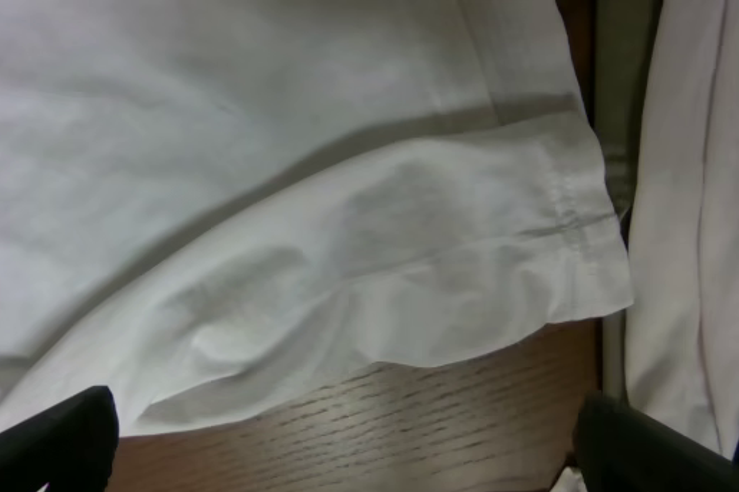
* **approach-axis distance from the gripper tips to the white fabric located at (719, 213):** 7 cm
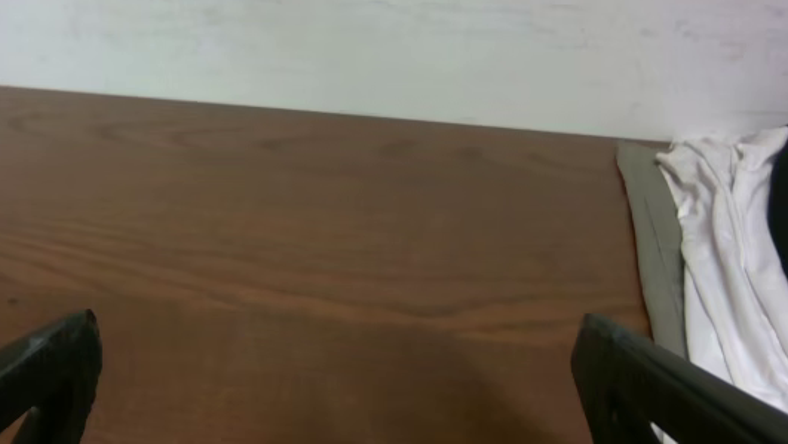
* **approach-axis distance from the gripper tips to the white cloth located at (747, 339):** 15 cm
